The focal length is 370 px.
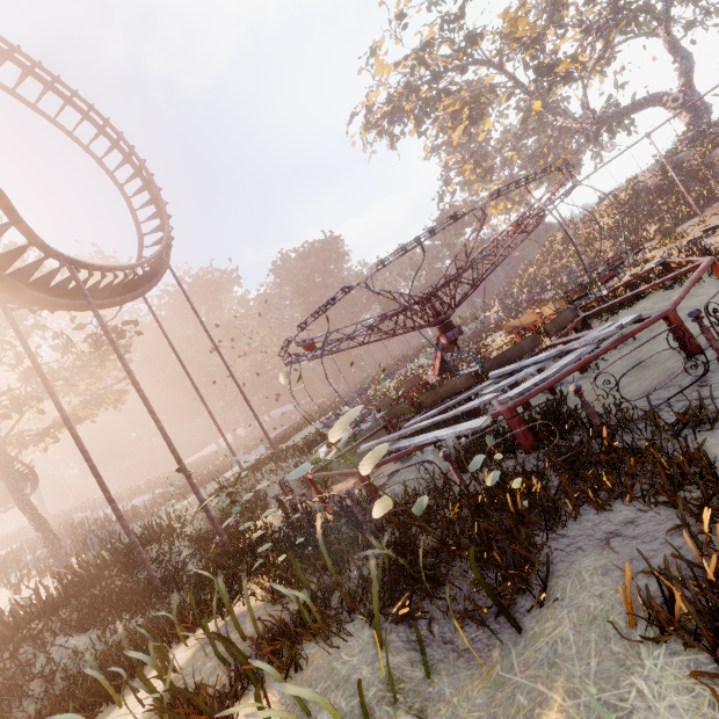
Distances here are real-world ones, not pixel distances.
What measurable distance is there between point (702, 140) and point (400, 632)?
140ft

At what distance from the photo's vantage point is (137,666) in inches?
182

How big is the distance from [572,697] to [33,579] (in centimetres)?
2798

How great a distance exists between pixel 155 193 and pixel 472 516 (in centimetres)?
2246

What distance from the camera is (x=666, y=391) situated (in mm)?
5634

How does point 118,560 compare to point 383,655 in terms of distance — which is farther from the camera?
point 118,560

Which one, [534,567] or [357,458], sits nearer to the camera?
[534,567]

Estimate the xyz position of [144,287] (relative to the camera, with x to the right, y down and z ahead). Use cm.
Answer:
(-991, -334, 1691)

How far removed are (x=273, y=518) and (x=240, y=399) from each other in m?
67.7

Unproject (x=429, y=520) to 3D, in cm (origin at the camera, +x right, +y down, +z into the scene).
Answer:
(101, 231, 538)

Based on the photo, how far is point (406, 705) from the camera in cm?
339

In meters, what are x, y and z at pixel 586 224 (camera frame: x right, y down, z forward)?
(22.07, -13.18, 36.28)

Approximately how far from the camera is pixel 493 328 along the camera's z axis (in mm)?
29440

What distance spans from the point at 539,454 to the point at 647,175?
37544 mm

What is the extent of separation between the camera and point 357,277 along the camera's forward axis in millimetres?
65568

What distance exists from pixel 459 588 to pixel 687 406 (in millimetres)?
3799

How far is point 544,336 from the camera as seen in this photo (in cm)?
1327

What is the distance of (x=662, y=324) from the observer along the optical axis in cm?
862

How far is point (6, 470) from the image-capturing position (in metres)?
19.4

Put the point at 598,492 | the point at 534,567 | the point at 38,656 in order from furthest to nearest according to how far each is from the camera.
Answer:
the point at 38,656, the point at 598,492, the point at 534,567

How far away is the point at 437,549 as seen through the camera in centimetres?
474

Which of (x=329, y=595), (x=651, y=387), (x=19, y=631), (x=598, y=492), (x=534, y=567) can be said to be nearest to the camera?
(x=534, y=567)

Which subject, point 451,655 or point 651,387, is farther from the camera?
point 651,387
